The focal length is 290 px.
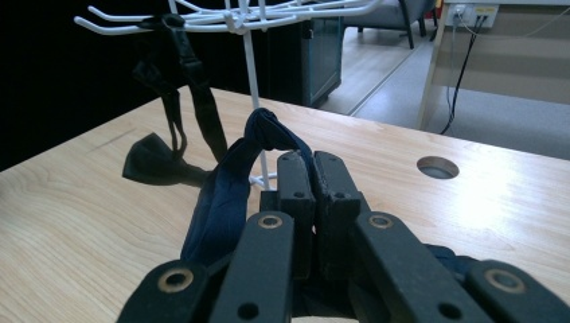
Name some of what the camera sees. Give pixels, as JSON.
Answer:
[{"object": "strap", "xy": [223, 193]}]

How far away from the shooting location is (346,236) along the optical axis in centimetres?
7.8

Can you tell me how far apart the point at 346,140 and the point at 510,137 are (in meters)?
1.618

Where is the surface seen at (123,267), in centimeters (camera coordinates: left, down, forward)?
(15.7, 10.3, 28.3)

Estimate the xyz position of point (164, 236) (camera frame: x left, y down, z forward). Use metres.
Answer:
(0.128, 0.080, 0.311)

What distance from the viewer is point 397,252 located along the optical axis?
0.060 m

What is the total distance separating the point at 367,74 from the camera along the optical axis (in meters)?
2.430

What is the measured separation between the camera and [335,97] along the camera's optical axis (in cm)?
212.1

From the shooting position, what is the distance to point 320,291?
0.281 ft

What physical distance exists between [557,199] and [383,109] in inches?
66.03

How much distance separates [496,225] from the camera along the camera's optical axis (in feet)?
0.965

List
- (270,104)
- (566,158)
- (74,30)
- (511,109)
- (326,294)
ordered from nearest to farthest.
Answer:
1. (326,294)
2. (270,104)
3. (74,30)
4. (566,158)
5. (511,109)

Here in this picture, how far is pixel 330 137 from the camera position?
0.450m

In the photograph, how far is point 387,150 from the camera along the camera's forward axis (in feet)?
1.356

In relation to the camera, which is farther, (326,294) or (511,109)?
(511,109)

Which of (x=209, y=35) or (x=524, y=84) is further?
(x=209, y=35)

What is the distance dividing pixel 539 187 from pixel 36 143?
1.320m

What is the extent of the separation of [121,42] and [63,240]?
1084 mm
